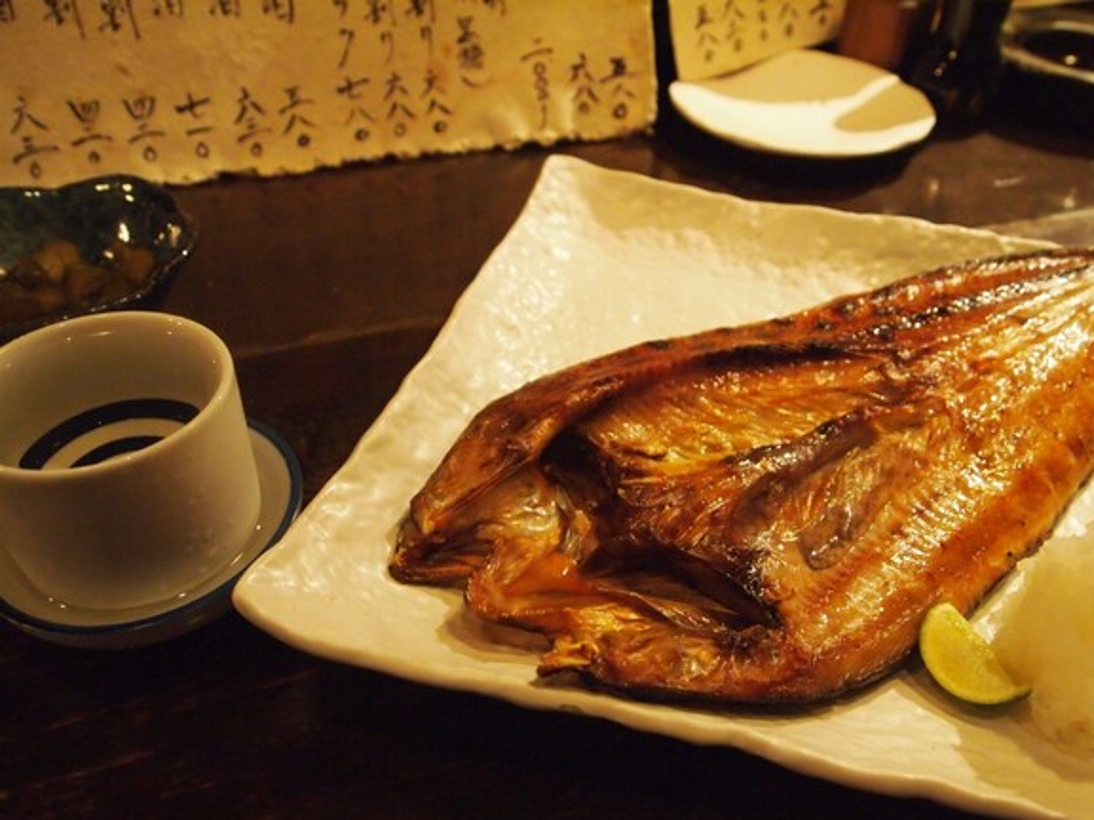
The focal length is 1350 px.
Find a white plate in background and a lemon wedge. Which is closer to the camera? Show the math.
White plate in background: at (808, 107), depth ~ 69.4 cm
Lemon wedge: at (963, 659), depth ~ 39.1 cm
Compare the depths: 39.1 < 69.4
Answer: lemon wedge
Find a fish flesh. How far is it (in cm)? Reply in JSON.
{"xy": [794, 477], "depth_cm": 41.5}
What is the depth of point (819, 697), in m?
0.377
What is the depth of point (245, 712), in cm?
38.9
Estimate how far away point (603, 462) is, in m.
0.418
